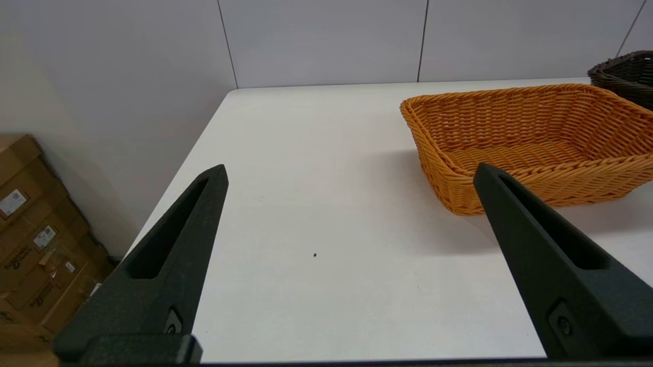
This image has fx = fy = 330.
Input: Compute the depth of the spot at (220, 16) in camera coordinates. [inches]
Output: 24.6
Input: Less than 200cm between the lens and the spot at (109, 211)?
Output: Yes.
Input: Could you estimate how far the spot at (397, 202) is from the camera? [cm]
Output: 42.6
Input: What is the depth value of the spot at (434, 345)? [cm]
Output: 28.6
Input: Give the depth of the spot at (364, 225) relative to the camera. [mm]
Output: 396
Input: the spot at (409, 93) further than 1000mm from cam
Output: No.
